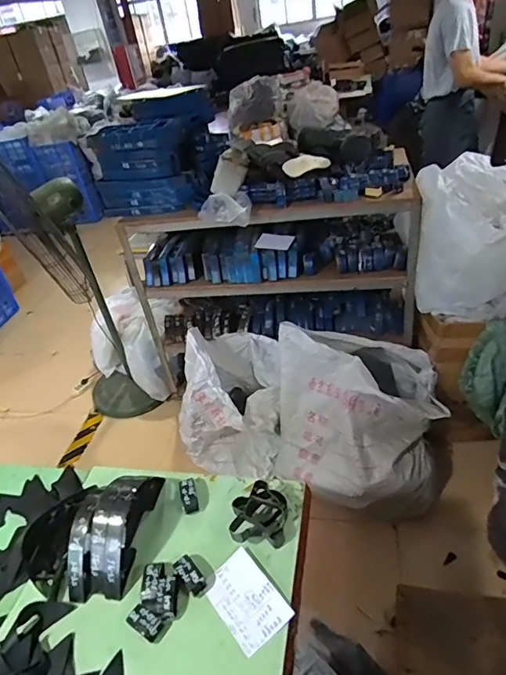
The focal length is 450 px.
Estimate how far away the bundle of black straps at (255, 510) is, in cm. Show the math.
Opposite edges: (259, 480), (259, 539)
Real span ≈ 11.9 cm
Span in pixels = 539 - 480 = 59 px
Distance = focal length × real span / span in pixels = 450 × 11.9 / 59 = 90.8 cm
